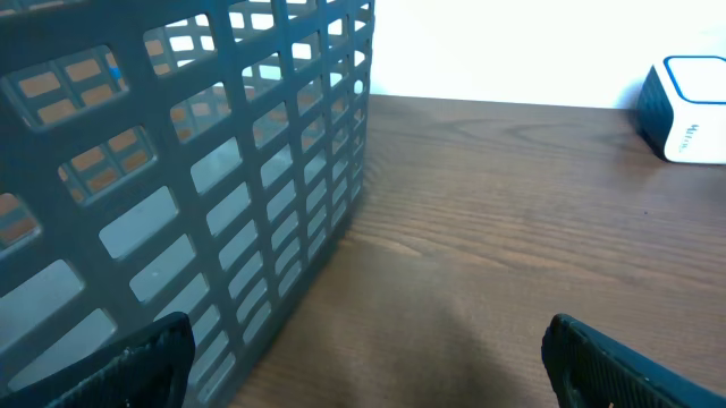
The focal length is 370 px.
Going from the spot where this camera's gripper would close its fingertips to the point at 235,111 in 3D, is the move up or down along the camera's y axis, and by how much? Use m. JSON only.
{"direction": "up", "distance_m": 0.070}

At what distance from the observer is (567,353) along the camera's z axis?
8.5 cm

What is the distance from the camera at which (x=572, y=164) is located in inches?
16.74

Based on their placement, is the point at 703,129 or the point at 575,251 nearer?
the point at 575,251

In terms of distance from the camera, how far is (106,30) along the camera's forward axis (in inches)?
3.41

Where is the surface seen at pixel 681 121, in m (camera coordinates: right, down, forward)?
(0.342, -0.090, 0.394)

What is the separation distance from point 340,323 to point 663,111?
0.44 metres

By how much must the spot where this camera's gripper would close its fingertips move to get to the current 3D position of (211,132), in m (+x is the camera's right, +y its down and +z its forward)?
(-0.055, -0.060, 0.038)

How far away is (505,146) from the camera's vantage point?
0.46m

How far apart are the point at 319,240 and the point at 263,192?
101mm

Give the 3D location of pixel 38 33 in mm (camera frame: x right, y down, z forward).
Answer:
(-67, -35, 75)

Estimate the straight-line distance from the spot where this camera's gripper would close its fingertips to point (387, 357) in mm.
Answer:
173

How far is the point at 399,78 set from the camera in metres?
0.59

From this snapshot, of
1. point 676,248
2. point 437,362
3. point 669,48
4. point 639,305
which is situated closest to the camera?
point 437,362

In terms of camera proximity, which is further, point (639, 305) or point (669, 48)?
point (669, 48)

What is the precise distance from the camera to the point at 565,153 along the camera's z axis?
443mm

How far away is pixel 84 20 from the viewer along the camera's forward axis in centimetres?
8.2

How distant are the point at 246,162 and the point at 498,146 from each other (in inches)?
14.81

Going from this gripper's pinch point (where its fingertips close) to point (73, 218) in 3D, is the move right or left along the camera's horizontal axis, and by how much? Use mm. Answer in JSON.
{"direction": "left", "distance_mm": 74}

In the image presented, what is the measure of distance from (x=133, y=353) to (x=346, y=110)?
197mm

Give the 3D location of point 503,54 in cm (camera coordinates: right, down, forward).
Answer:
(19.9, -21.6, 52.9)

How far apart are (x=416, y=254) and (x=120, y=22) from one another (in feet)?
0.90

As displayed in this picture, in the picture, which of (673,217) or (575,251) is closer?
(575,251)

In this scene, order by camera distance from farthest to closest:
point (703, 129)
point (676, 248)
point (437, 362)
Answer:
point (703, 129) → point (676, 248) → point (437, 362)

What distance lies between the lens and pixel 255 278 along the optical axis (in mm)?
201

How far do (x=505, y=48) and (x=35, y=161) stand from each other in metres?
0.56

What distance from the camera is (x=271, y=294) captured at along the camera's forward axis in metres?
0.23
